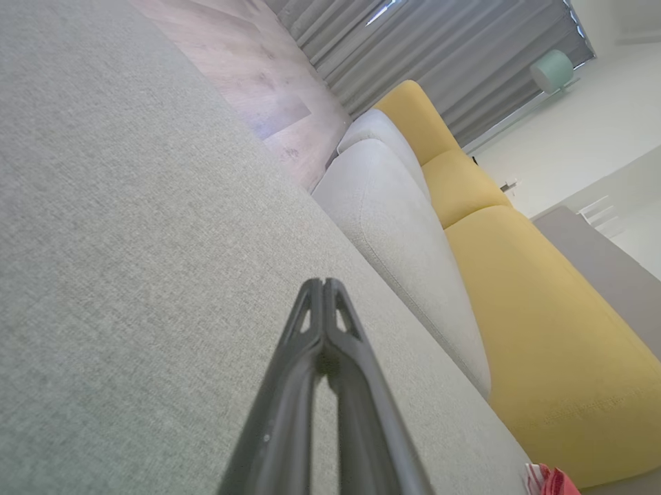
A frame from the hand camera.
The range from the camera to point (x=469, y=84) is 3.25 meters.
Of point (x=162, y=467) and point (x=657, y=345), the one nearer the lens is point (x=162, y=467).
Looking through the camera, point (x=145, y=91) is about 0.25 meters away.
